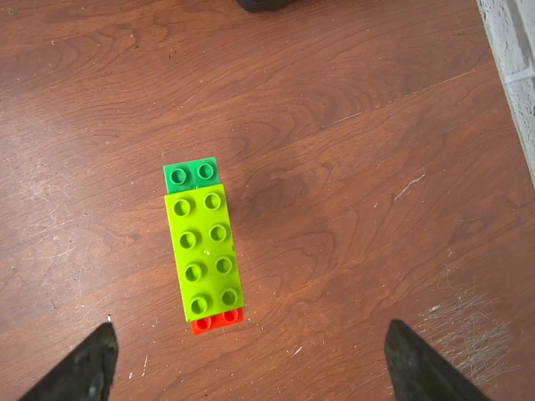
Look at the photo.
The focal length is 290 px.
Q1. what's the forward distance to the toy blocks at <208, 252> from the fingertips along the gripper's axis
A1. Estimated 5.6 centimeters.

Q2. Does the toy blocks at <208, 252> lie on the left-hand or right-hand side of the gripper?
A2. The answer is left.

